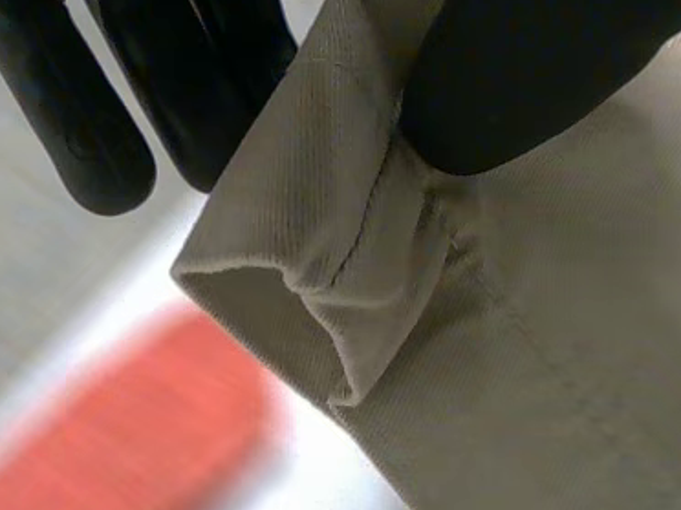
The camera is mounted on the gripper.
> What's the range from the camera to the surface at (68, 404), in millimetres? Answer in a sentence.
I'd say 396mm.
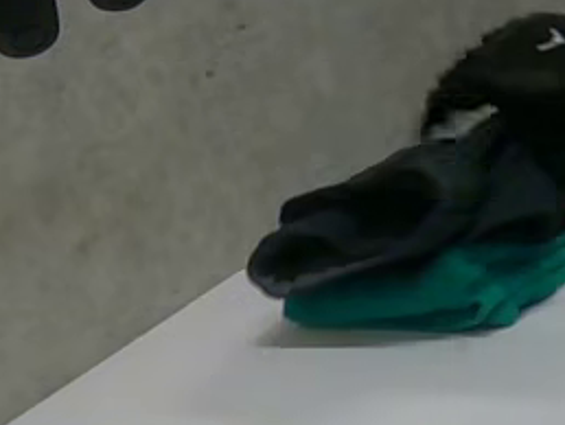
> What's the range from the camera to the surface at (145, 141), in millimetres? Answer in a sentence.
I'd say 885mm.
